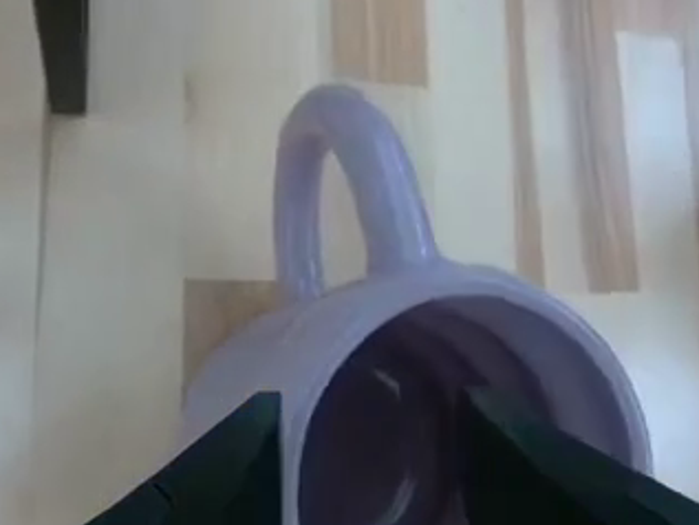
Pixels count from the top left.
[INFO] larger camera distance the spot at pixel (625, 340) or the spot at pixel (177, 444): The spot at pixel (625, 340).
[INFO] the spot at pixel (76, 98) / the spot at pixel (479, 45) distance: 6.0 in.
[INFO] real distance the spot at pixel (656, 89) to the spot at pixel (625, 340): 4.2 in.
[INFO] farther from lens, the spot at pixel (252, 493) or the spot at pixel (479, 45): The spot at pixel (479, 45).
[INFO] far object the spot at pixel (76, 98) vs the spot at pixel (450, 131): The spot at pixel (450, 131).
